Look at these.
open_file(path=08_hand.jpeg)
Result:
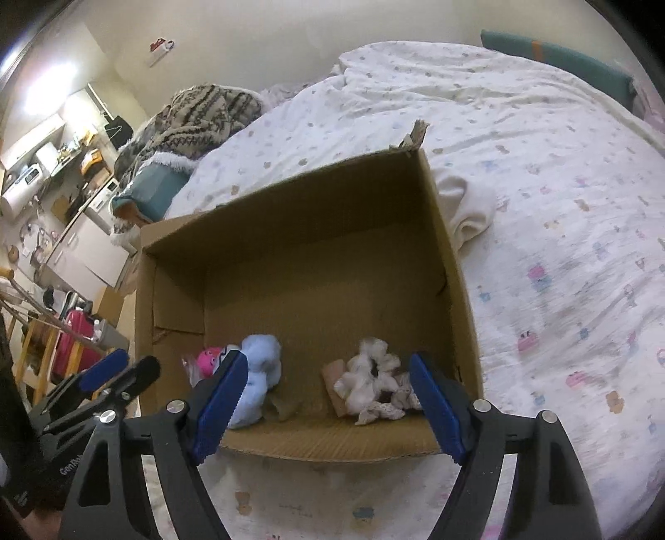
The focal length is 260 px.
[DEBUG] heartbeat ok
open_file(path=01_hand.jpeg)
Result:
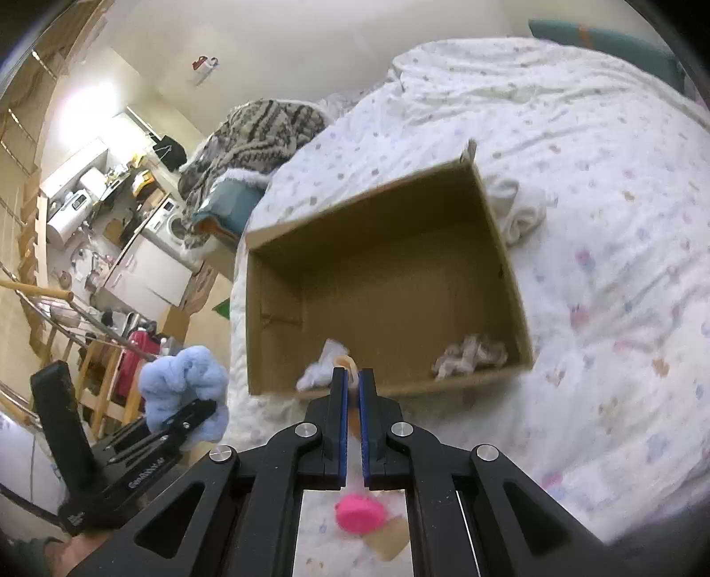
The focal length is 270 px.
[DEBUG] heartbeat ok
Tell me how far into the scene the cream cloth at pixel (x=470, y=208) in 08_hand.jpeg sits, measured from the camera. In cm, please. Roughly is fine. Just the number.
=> 22
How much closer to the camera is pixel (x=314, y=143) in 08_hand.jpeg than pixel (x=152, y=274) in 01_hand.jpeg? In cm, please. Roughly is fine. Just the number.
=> 158
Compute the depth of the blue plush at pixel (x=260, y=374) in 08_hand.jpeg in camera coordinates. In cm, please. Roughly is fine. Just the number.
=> 19
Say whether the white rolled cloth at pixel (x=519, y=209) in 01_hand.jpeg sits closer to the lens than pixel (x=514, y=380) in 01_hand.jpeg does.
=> no
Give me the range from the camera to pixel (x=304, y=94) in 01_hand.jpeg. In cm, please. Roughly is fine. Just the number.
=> 125
